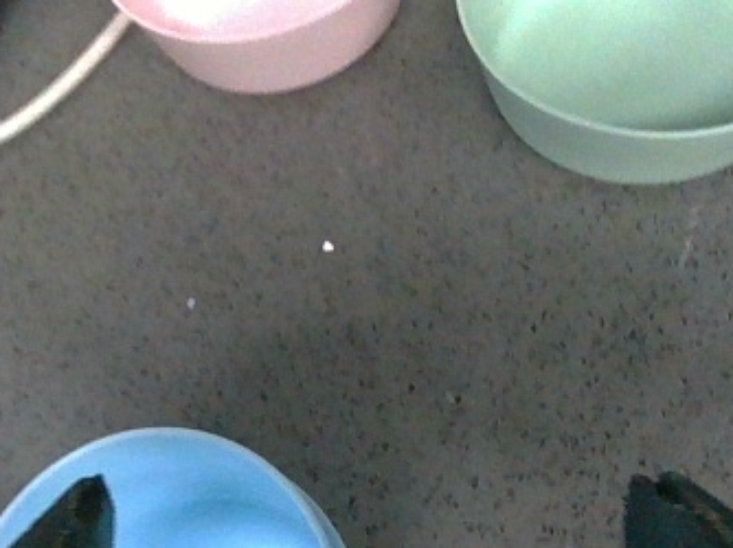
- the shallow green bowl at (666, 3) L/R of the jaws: right
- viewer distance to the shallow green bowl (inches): 11
